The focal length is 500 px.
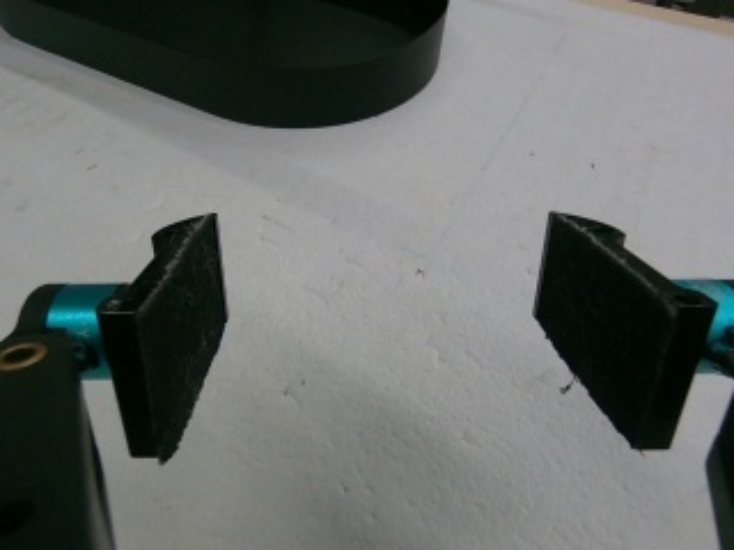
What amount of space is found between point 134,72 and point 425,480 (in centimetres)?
23.4

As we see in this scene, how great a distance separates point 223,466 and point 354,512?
37 mm

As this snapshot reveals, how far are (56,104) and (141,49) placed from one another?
53 mm

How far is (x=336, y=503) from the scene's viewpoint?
0.422 feet

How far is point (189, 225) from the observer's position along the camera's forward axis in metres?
0.097

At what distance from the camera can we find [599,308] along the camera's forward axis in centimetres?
8.9

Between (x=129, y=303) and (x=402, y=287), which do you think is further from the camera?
(x=402, y=287)

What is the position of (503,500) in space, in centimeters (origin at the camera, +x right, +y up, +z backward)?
(3.5, -5.9, -13.1)

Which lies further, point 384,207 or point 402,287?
point 384,207

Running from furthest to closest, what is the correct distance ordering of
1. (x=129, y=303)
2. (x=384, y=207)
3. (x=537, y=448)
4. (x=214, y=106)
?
1. (x=214, y=106)
2. (x=384, y=207)
3. (x=537, y=448)
4. (x=129, y=303)

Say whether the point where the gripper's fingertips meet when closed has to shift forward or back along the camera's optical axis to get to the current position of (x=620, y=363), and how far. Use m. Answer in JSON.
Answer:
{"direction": "back", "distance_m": 0.028}

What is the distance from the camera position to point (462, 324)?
0.165 metres

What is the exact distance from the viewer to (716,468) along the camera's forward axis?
0.074m

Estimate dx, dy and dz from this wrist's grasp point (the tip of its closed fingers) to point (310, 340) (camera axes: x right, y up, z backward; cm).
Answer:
(-2.1, -1.5, -4.7)

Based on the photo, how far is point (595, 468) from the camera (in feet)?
0.451

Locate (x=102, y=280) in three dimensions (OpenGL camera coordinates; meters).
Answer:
(-0.094, -0.002, -0.171)

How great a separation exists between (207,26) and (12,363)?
28.3cm

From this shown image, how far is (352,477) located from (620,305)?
0.083m

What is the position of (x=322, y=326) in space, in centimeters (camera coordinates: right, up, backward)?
(-1.5, -1.7, -16.3)

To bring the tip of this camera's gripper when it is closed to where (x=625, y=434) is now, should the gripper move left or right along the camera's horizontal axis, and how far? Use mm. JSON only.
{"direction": "right", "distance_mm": 39}

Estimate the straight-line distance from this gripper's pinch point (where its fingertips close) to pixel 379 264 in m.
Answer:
0.068

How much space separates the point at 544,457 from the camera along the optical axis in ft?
0.455

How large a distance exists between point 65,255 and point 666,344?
186 millimetres

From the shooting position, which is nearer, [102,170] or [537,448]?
[537,448]

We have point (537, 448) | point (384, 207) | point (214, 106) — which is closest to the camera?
point (537, 448)

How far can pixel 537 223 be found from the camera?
197mm

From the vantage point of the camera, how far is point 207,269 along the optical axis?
98 millimetres
